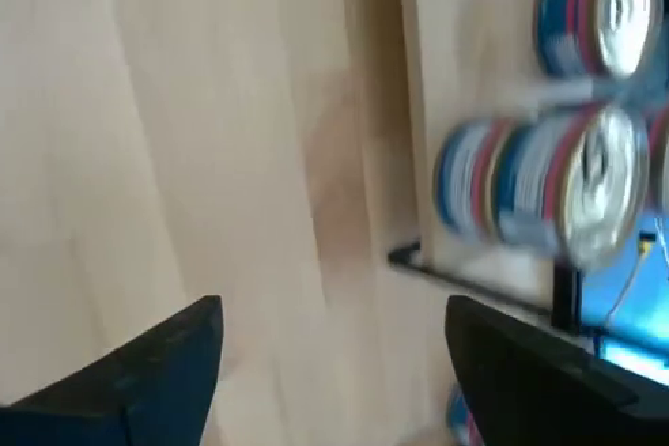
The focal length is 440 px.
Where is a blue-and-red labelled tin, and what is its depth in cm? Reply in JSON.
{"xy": [469, 161], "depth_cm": 27.7}
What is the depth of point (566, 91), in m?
0.337
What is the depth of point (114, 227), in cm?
23.9
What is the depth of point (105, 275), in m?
0.242
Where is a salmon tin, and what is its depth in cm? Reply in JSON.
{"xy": [575, 162], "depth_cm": 23.7}
